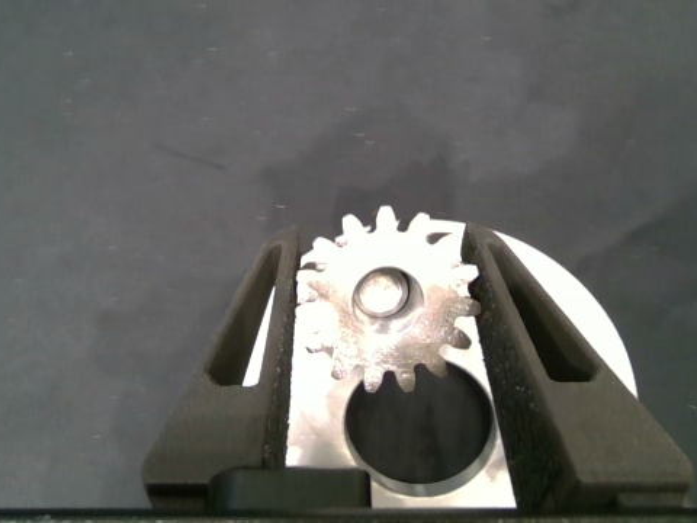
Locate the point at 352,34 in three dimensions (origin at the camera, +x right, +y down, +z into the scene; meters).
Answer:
(0.001, -0.072, 0.149)

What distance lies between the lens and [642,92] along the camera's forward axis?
14.6 cm

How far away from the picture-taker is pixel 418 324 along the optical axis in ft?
0.35

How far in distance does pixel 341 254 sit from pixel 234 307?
0.086 ft

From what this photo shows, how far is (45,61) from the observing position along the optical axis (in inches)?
6.15

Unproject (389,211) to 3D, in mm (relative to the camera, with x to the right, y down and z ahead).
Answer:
(9, -11, 104)

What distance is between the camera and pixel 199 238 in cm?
16.2

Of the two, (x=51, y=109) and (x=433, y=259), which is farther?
(x=51, y=109)

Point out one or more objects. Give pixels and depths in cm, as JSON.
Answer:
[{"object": "larger gear", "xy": [389, 314], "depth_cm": 11.2}]

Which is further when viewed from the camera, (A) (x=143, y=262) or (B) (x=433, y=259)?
(A) (x=143, y=262)

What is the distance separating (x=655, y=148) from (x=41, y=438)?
240mm

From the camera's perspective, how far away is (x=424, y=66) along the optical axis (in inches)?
5.87

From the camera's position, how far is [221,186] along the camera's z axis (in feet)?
0.52

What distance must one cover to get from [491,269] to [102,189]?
0.439ft

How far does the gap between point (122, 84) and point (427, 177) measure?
0.11 m

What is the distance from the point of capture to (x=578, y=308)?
14.3cm

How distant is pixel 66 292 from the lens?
0.551 ft

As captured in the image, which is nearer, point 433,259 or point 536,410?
point 536,410
